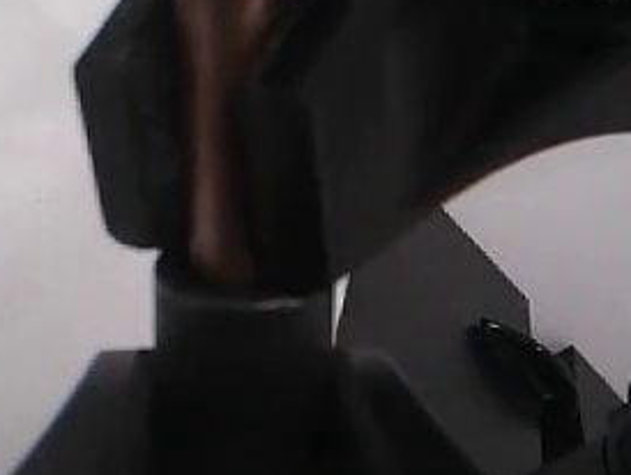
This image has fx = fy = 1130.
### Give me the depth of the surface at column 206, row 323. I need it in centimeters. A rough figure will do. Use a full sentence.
From the viewpoint of this photo, the surface at column 206, row 323 is 10 centimeters away.

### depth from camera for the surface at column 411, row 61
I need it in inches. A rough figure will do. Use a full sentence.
The surface at column 411, row 61 lies at roughly 4 inches from the camera.

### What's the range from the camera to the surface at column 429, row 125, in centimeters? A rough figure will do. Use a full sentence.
The surface at column 429, row 125 lies at roughly 12 centimeters from the camera.

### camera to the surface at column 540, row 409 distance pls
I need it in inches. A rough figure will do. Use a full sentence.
The surface at column 540, row 409 lies at roughly 27 inches from the camera.

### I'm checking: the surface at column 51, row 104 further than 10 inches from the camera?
Yep

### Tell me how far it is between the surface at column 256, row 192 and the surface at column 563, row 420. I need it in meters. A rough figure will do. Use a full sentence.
The distance from the surface at column 256, row 192 to the surface at column 563, row 420 is 0.61 meters.

